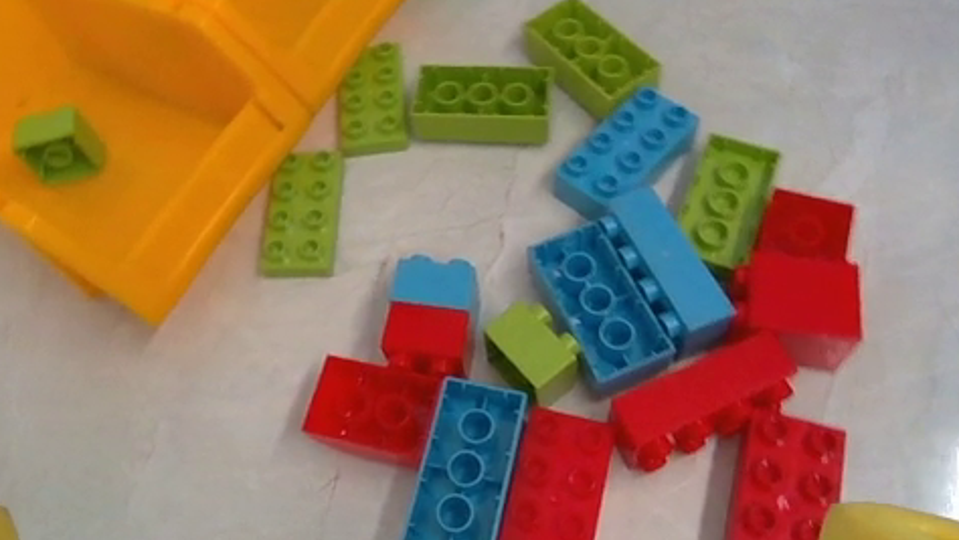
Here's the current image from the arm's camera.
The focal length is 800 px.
> Out of the outer lime brick and the table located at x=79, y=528, which is closer in?
The table
> Does the outer lime brick measure less than 0.06 m from side to side? (yes/no)
Yes
> Estimate, in the real 3D scene, the distance from the table to the outer lime brick located at x=591, y=53.
0.310 m
